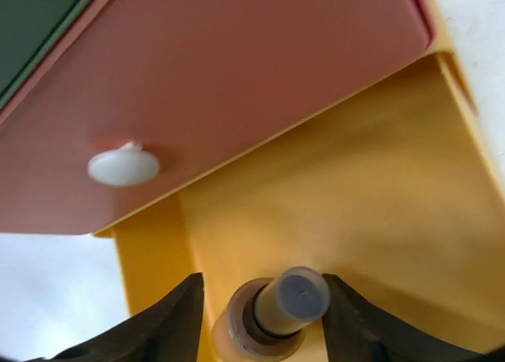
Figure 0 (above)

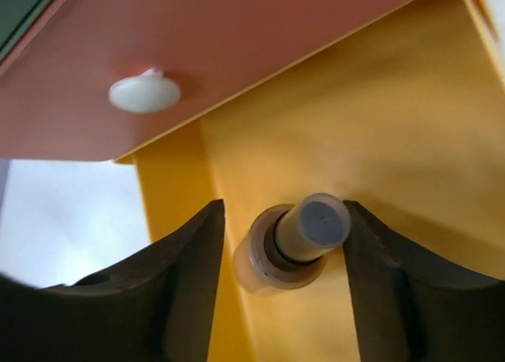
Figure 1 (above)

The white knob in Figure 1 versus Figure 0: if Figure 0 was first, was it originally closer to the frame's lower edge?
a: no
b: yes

b

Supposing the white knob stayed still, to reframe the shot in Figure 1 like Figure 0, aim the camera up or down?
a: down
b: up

b

